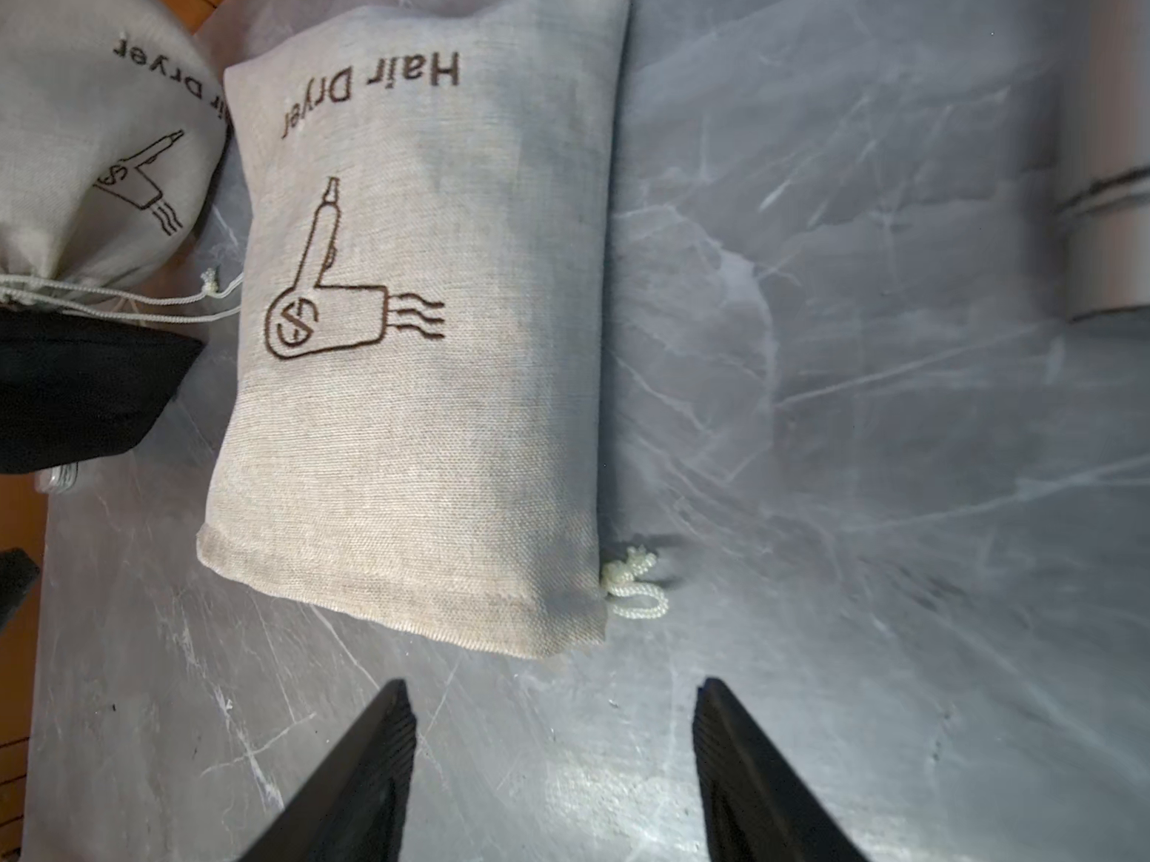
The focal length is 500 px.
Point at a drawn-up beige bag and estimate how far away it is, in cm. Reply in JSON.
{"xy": [402, 499], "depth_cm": 16.0}
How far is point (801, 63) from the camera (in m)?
0.164
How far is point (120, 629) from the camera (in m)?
0.408
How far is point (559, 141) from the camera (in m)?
0.179
